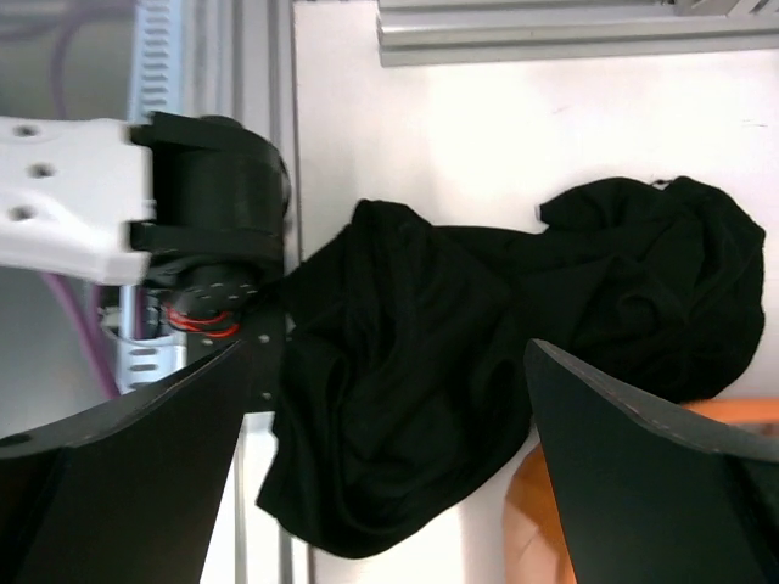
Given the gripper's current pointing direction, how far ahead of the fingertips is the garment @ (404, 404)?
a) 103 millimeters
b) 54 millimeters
b
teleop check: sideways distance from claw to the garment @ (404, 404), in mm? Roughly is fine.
right: 10 millimeters
